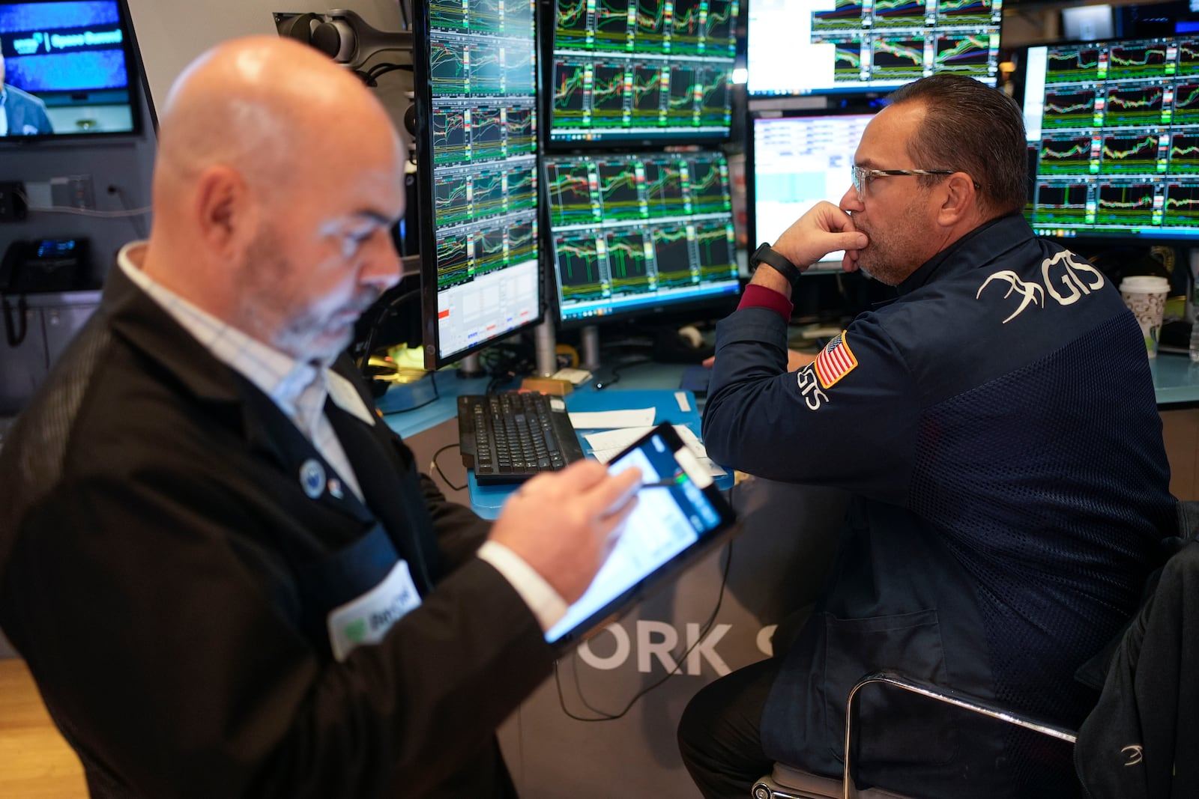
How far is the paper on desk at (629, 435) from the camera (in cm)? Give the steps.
Opposite edges: (585, 435), (726, 473)
Physical size ≈ 27.7 cm
Size in pixels = √((726 - 585)² + (473 - 435)²) = 146 px
Focal length ≈ 930 px
Depth = focal length · physical size / size in pixels = 930 · 27.7 / 146 = 176.4 cm
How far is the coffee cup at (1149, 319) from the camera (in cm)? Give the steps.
Opposite edges: (1165, 278), (1149, 358)
Physical size ≈ 21.3 cm
Size in pixels = √((1165 - 1149)² + (358 - 278)²) = 82 px
Depth = focal length · physical size / size in pixels = 930 · 21.3 / 82 = 241.6 cm
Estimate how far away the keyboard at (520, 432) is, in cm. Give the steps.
Opposite edges: (459, 444), (580, 445)
Physical size ≈ 22.6 cm
Size in pixels = √((580 - 459)² + (445 - 444)²) = 121 px
Depth = focal length · physical size / size in pixels = 930 · 22.6 / 121 = 173.7 cm
